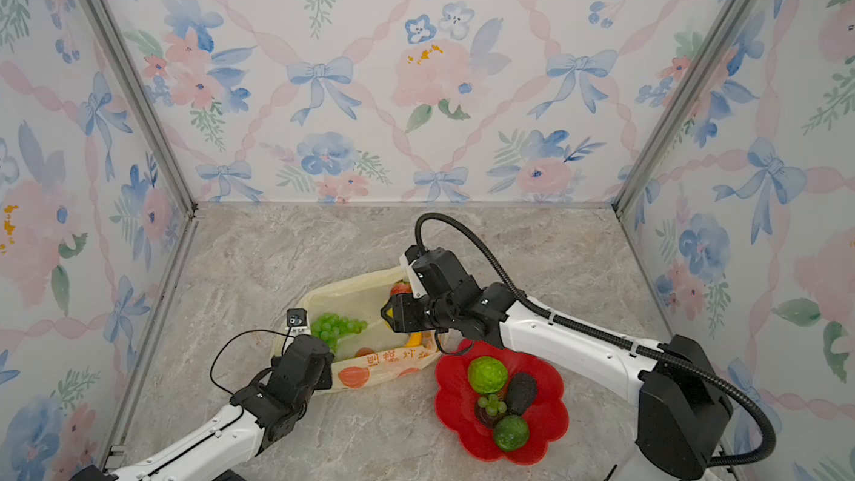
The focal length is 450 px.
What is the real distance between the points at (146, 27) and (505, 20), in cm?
71.5
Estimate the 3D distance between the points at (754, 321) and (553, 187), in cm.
54.8
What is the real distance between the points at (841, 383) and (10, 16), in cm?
133.0
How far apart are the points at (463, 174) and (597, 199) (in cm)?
39.7
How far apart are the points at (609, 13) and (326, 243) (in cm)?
78.2
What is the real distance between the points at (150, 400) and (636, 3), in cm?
122.0
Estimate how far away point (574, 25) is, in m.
0.902
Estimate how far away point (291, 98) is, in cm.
102.0
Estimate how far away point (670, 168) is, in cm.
107.2
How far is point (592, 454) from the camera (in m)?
0.832
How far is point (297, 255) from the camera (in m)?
1.121
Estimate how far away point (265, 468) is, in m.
0.816
